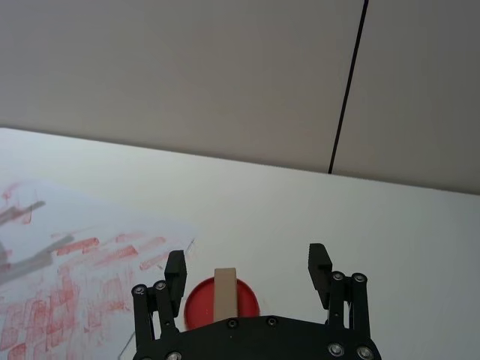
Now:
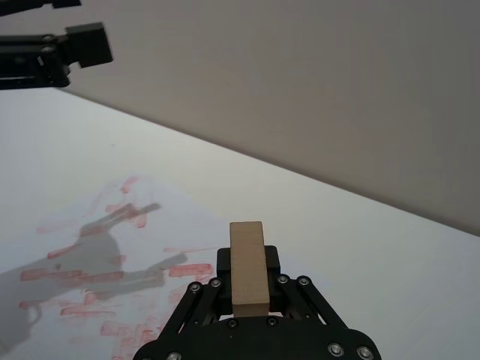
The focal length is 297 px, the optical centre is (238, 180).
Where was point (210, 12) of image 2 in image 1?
[57, 18]
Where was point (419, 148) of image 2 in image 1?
[254, 110]
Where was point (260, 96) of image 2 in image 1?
[124, 89]
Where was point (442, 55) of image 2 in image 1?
[243, 35]
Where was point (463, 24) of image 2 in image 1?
[248, 12]
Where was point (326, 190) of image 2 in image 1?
[199, 160]
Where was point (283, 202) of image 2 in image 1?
[162, 176]
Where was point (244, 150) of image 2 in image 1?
[125, 141]
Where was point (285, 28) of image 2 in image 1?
[126, 26]
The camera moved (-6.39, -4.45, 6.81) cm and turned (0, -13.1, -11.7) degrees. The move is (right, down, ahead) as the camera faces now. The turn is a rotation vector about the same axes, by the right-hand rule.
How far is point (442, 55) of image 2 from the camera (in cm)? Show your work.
In image 1: (243, 35)
Lens distortion: small
Without the rotation = (243, 35) rotated by (0, 13.1, 11.7) degrees = (343, 40)
Parallax in x = 343 - 442 = -99 px
Pixels from centre = 343 - 238 = 105 px
Depth = (focal length · move right - pixels from centre · move ahead) / parallax = (297 · (-6.39) - 105 · 6.81) / (-99) = (-1897.83 - 715.05) / (-99) = -2612.88 / (-99) = 26.4 cm
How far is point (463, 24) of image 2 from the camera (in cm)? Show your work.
In image 1: (248, 12)
Lens distortion: small
Without the rotation = (248, 12) rotated by (0, 13.1, 11.7) degrees = (354, 17)
Parallax in x = 354 - 463 = -109 px
Pixels from centre = 354 - 238 = 116 px
Depth = (focal length · move right - pixels from centre · move ahead) / parallax = (297 · (-6.39) - 116 · 6.81) / (-109) = (-1897.83 - 789.96) / (-109) = -2687.79 / (-109) = 24.7 cm
